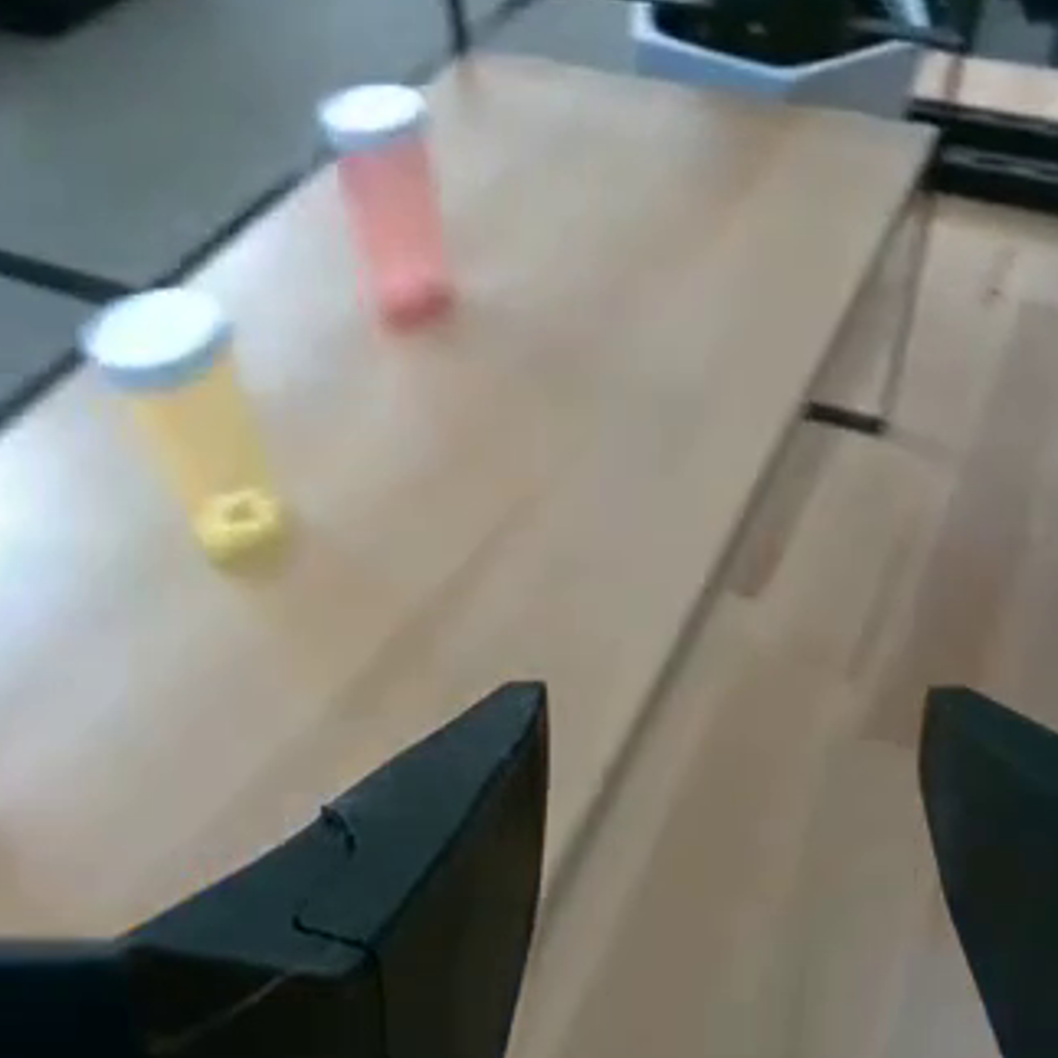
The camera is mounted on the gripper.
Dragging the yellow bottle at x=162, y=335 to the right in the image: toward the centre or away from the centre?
toward the centre
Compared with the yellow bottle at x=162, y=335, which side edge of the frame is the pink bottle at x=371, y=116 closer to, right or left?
right
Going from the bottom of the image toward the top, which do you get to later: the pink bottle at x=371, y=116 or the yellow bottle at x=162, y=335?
the pink bottle
